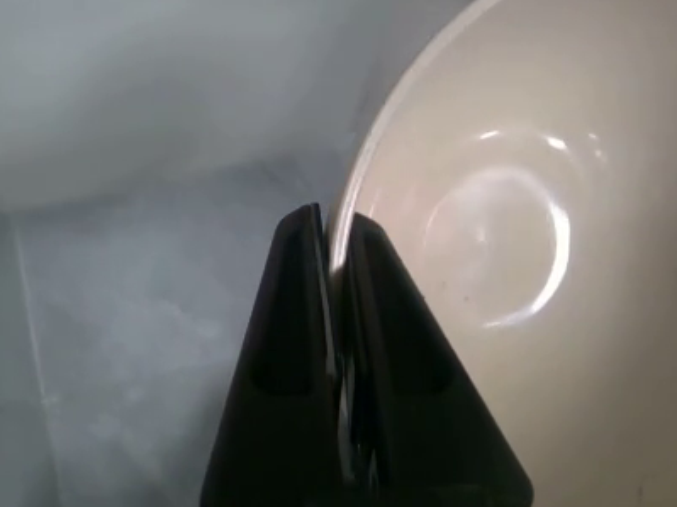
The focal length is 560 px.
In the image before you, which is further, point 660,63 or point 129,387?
point 129,387

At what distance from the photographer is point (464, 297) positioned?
0.604ft

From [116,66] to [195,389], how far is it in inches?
17.33

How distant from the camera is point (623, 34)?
15.2cm

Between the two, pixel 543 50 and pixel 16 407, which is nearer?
pixel 543 50

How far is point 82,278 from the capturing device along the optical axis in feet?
2.27

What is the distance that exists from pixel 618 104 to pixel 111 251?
65.5cm

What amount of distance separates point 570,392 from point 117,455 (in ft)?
2.06

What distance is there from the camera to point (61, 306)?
682 millimetres

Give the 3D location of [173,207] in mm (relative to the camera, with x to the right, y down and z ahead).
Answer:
(-220, -61, 725)

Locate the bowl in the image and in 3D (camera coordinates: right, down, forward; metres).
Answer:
(581, 248), at (0.080, -0.002, 0.192)

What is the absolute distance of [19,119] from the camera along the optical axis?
40.4 cm

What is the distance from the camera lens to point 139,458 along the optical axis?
2.199 feet

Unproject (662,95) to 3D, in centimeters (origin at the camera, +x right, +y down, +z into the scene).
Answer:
(9.3, -4.5, 16.7)

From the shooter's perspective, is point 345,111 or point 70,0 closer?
point 70,0

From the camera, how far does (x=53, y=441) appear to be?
2.162 ft

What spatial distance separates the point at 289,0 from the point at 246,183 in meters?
0.40

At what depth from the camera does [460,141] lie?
0.553ft
